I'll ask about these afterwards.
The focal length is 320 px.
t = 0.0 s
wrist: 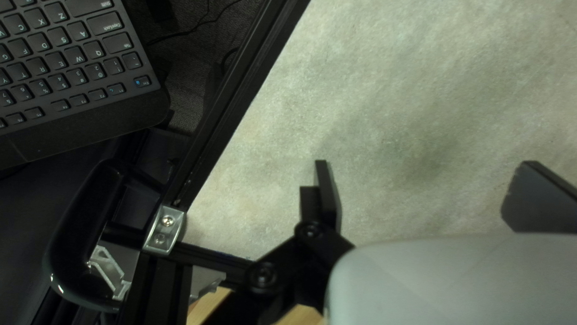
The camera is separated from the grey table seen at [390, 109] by 226 millimeters.
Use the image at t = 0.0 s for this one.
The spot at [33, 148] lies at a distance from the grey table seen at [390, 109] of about 392 millimeters.
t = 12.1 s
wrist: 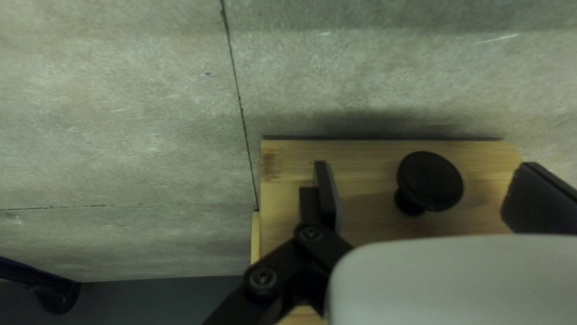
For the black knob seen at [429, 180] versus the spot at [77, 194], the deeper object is the spot at [77, 194].
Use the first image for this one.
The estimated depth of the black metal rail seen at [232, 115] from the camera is 207 millimeters.
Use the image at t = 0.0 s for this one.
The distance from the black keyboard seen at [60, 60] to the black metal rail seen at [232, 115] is 224 millimeters.
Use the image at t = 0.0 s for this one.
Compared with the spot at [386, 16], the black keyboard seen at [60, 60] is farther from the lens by 121 millimeters.
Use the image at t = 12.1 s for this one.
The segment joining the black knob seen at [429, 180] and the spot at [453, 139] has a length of 62 millimeters.
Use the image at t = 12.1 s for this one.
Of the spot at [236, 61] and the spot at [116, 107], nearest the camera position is the spot at [236, 61].
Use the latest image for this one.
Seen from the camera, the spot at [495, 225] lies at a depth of 163 millimeters.
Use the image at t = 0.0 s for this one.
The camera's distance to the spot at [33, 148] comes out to 367 millimeters.
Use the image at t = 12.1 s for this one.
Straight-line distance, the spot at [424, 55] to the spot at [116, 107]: 146 millimeters.
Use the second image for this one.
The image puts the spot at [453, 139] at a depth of 200 millimeters.
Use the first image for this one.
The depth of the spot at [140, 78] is 333 millimeters.
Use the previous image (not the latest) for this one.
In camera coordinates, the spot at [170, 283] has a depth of 224 millimeters.
